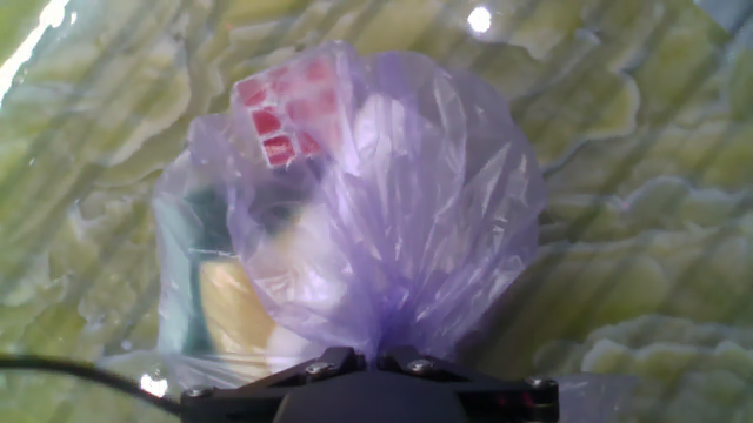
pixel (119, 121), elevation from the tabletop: 0 mm.
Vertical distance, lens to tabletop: 358 mm.
